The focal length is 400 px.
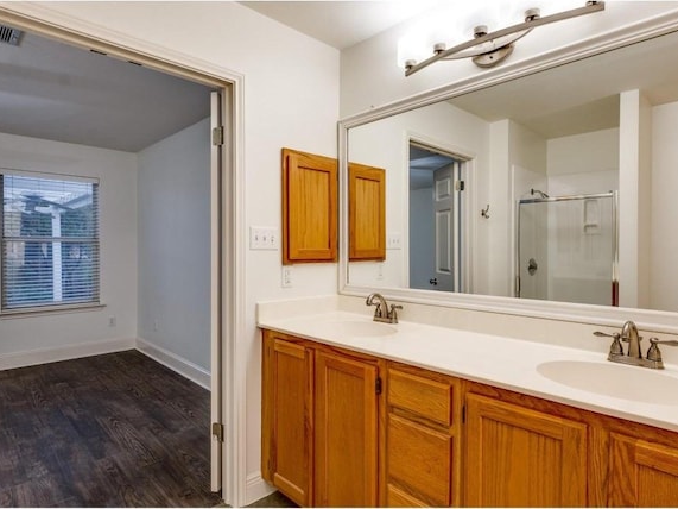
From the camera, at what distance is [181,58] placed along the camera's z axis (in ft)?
5.73

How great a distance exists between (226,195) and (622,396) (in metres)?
1.80

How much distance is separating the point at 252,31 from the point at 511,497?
2.20 meters

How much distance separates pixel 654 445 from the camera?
2.95 ft

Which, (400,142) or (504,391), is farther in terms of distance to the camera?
(400,142)

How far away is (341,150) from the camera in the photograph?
236cm

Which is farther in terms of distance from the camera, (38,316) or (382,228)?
(38,316)

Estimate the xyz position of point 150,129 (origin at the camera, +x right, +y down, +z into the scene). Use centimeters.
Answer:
(-183, -122, 395)

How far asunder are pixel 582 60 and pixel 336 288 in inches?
63.2

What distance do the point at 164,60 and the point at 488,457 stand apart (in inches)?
76.1

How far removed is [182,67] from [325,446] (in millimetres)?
1759

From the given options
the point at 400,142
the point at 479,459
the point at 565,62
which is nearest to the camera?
the point at 479,459

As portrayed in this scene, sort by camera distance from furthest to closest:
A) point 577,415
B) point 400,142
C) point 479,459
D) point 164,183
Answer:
point 164,183 → point 400,142 → point 479,459 → point 577,415

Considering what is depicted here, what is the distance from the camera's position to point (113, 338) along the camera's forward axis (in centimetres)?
487

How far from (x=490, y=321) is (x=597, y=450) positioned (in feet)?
2.49

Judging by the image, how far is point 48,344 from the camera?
446 centimetres

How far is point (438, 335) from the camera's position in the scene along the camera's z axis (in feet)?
5.66

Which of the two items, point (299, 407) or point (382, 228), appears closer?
point (299, 407)

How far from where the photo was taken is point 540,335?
155cm

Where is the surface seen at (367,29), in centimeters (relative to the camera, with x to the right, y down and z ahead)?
(15, -120, 211)

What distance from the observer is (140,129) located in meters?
3.95

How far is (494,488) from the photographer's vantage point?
1167mm

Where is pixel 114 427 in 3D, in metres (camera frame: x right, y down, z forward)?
(-1.55, 1.20, 2.82)
